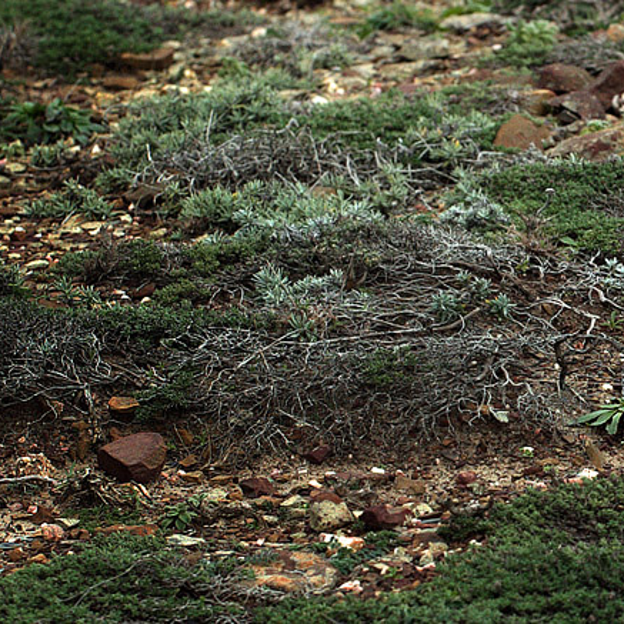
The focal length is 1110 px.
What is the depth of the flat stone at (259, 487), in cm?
425.4
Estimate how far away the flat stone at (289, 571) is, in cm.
360.7
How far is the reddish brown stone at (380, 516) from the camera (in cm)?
392.4
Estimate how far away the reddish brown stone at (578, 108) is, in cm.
734.8
